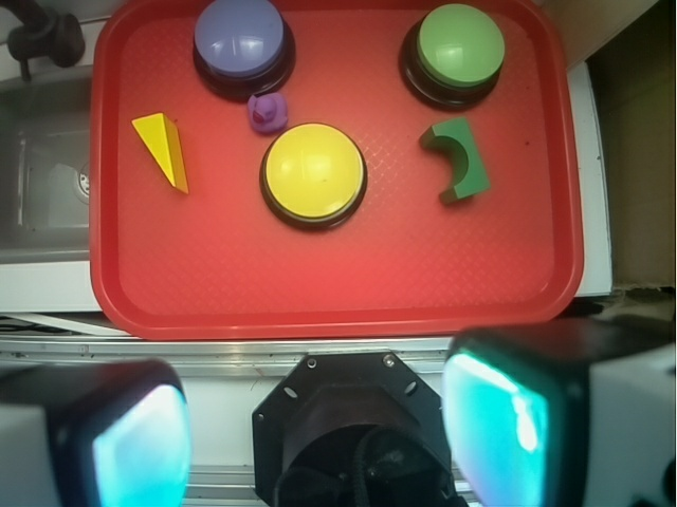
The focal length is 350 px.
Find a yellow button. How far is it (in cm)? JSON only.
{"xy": [314, 172], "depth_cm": 26.3}
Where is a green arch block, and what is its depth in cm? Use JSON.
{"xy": [457, 160], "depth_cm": 28.2}
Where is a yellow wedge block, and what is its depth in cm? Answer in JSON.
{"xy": [164, 150], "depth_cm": 26.1}
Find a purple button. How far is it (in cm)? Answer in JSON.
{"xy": [241, 40], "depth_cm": 26.1}
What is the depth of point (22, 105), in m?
0.322
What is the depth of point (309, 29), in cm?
29.7
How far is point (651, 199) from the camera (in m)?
0.271
